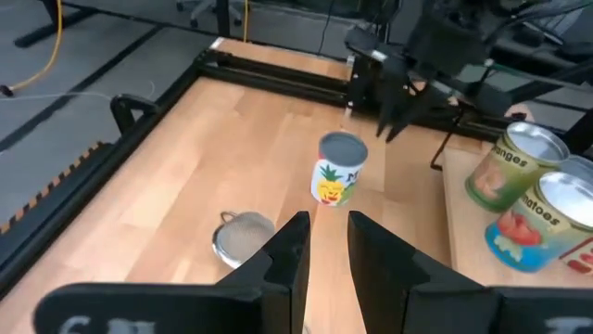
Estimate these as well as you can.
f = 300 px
left or right: which way does the pineapple can at pixel (343, 147) go to reach the steel-topped can at pixel (544, 225)?
Answer: right
Toward which side of the frame must the yellow-green labelled can at pixel (530, 152) be moved to get to the pineapple can at pixel (343, 147)? Say left or right.
Answer: left
Hey, can you tell me if the pineapple can at pixel (343, 147) is wider than 2.4 cm? True or false?
Answer: true
Up or down: where is the pineapple can at pixel (343, 147) in the image relative to the steel-topped can at pixel (544, 225)?
Answer: up
